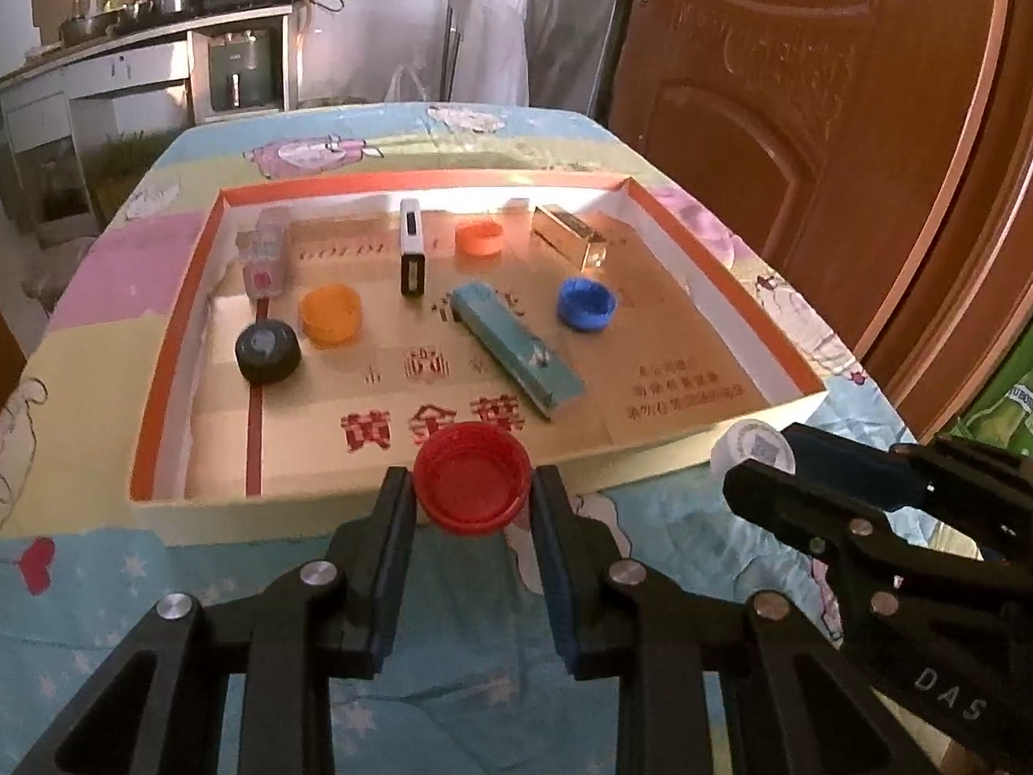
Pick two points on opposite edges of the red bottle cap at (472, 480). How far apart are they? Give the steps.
Real size: about 3.0 cm
Edge pixels: (472, 422), (472, 534)
Size in pixels = 534 - 422 = 112 px
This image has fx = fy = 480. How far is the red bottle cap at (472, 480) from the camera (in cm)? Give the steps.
Depth = focal length * real size / size in pixels = 480 * 3.0 / 112 = 12.9 cm
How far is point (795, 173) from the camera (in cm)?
55.0
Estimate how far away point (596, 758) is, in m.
0.109
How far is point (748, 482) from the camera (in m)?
0.125
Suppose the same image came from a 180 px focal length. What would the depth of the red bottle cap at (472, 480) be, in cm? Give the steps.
Depth = focal length * real size / size in pixels = 180 * 3.0 / 112 = 4.8 cm
